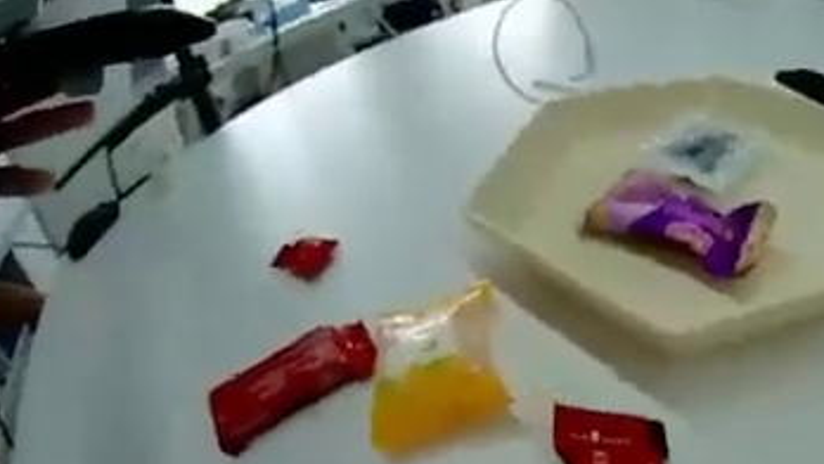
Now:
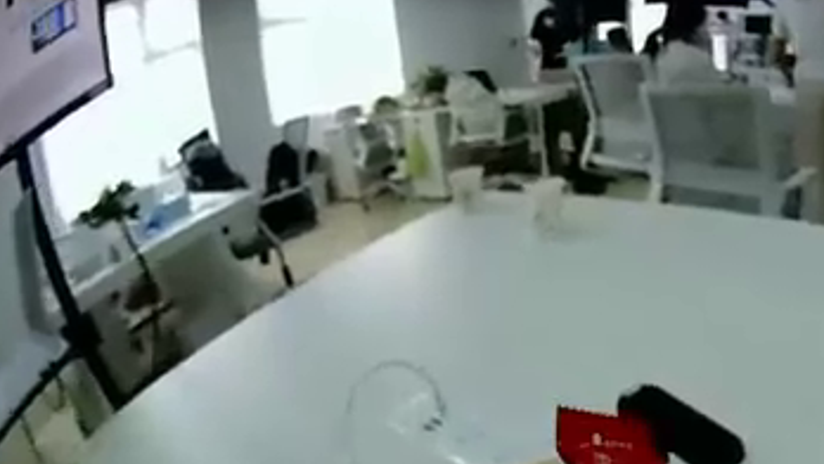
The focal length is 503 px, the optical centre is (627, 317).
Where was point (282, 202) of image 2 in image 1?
[408, 2]
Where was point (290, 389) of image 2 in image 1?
[418, 73]
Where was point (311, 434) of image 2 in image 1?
[438, 93]
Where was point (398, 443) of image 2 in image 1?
[536, 91]
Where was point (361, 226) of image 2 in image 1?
hidden
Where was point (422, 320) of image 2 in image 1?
[568, 30]
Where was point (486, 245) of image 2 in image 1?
out of view
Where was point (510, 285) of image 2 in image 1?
[660, 15]
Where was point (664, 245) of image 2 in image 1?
[816, 15]
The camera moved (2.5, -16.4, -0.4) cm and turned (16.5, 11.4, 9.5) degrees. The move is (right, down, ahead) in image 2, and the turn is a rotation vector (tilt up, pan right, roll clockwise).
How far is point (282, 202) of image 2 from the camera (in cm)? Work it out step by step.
Match in image 1: (408, 2)
Lens distortion: too large to triangulate
Depth ≈ 188.6 cm
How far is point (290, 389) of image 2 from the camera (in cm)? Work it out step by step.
Match in image 1: (418, 73)
Lens distortion: too large to triangulate
Depth ≈ 46.6 cm
